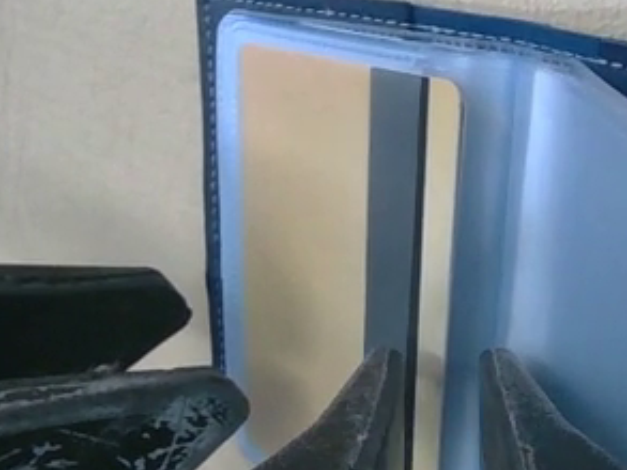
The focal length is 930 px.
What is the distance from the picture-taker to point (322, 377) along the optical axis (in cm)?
18.1

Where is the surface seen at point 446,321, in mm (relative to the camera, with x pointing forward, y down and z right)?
(150, 14, 22)

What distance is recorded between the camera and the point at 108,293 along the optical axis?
18.7 cm

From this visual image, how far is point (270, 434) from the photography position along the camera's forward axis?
20.0 centimetres

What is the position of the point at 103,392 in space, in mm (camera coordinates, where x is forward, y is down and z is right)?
(151, 25, -32)

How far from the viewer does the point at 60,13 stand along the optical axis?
0.837ft

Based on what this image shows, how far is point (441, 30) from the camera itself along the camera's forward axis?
0.15 meters

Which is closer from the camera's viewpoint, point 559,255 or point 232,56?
point 559,255

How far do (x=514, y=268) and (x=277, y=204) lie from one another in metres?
0.06

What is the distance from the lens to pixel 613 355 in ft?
0.39

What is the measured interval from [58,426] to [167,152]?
95 mm

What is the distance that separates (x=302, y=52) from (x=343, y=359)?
5.6 cm

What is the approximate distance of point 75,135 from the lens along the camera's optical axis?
0.26 meters

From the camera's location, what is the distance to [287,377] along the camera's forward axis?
19.0 cm

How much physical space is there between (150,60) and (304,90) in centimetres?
7.3

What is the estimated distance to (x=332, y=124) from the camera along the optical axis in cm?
16.2

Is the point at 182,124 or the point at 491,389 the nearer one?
the point at 491,389

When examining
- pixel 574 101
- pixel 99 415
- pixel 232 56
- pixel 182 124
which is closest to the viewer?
pixel 574 101

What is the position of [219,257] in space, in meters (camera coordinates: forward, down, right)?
(0.204, 0.005, -0.019)

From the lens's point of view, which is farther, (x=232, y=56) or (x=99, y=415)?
(x=232, y=56)

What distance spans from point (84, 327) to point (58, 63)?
0.10 meters

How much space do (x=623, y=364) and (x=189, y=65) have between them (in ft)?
0.43

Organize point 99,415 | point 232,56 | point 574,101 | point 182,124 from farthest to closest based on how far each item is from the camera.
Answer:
point 182,124
point 232,56
point 99,415
point 574,101
